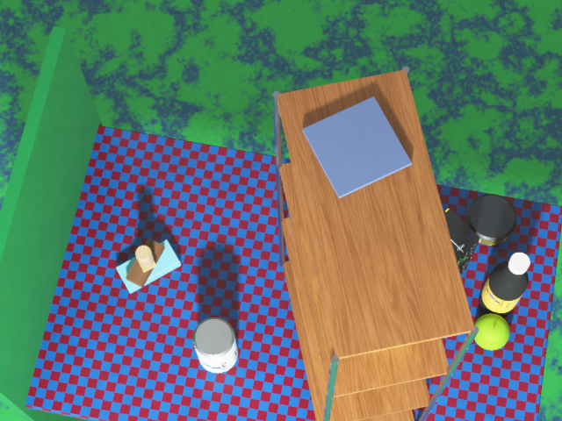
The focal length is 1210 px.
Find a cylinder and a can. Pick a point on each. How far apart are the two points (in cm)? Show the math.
Cylinder: at (144, 256), depth ≈ 197.9 cm
Can: at (215, 345), depth ≈ 190.2 cm
Gap across the image ≈ 18.2 cm
Depth gap = 197.9 - 190.2 = 7.7 cm
Straight-line distance = √(gap across the image² + depth gap²) = √(18.2² + 7.7²) = 19.8 cm
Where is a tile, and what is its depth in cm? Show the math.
Location: (356, 146)
Edge pixels: (321, 164), (391, 129)
Span in the image = √((391 - 321)² + (164 - 129)²) = 78 px
Real span ≈ 9.3 cm
Depth = focal length × real span / span in the image = 1210 × 9.3 / 78 = 144.3 cm
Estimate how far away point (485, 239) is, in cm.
205.3
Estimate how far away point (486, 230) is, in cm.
205.2
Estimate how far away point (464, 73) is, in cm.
320.2
